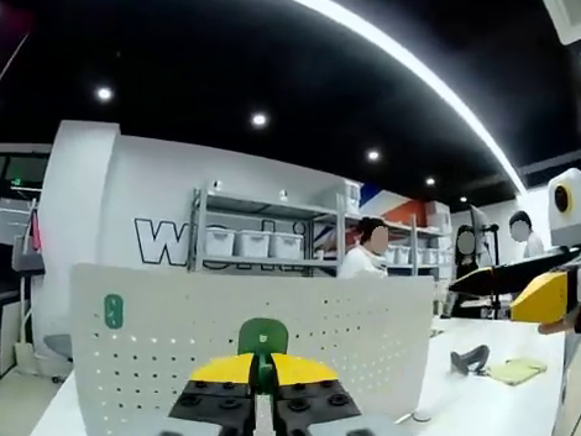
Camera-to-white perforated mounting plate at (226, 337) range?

about 0.31 m

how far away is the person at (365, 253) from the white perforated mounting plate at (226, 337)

about 1.58 m

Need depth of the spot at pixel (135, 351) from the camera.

about 0.25 m

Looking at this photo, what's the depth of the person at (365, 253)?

about 1.77 m

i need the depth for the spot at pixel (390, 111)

about 2.87 m

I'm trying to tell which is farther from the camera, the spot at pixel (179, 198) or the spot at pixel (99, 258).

the spot at pixel (179, 198)

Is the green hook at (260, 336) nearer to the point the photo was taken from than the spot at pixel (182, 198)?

yes

